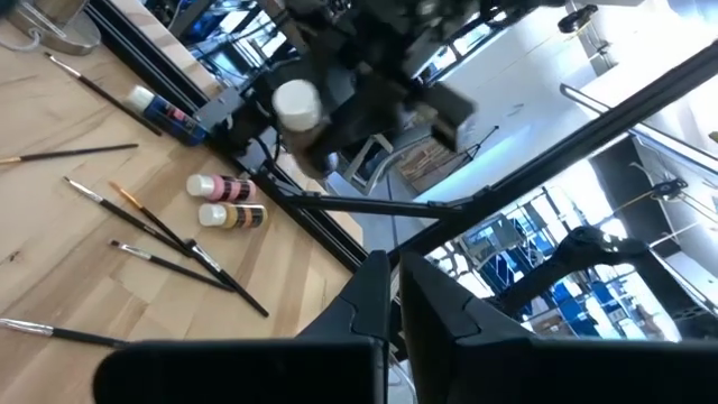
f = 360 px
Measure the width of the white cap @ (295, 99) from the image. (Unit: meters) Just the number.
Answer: 0.035
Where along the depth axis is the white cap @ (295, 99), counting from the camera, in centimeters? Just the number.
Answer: 27.9
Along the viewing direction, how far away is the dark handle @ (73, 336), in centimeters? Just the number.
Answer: 27.2
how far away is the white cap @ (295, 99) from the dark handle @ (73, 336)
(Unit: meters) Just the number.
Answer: 0.246
